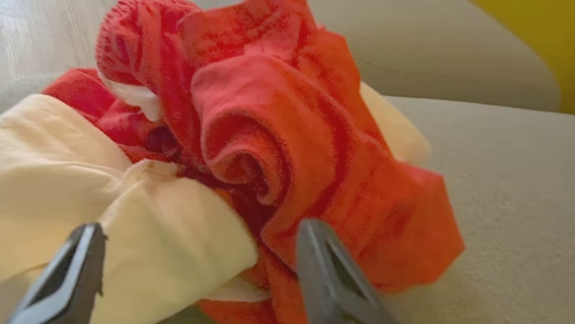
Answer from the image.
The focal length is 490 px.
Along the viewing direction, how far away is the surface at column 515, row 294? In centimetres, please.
Depth: 31.5 cm.

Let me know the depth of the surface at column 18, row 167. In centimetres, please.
About 16.2 cm.

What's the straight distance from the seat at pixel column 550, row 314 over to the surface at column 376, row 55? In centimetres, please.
That's roughly 40.4 cm.

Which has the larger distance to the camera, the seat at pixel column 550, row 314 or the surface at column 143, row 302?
The seat at pixel column 550, row 314 lies farther out.

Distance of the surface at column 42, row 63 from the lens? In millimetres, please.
The surface at column 42, row 63 sits about 898 mm away.

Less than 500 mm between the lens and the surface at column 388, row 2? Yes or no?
No.

